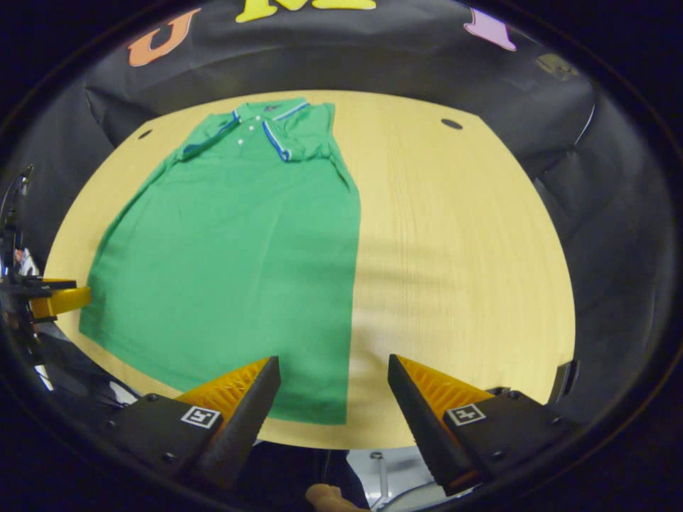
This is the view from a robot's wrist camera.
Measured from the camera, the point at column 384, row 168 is 293 millimeters away.
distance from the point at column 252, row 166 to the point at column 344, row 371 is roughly 309 millimeters
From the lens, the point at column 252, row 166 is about 285 millimeters away.
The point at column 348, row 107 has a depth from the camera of 405 millimeters.
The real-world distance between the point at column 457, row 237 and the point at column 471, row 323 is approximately 111 millimeters.
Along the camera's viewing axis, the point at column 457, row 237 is 241 millimeters out.
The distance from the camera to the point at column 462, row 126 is 413 millimeters.
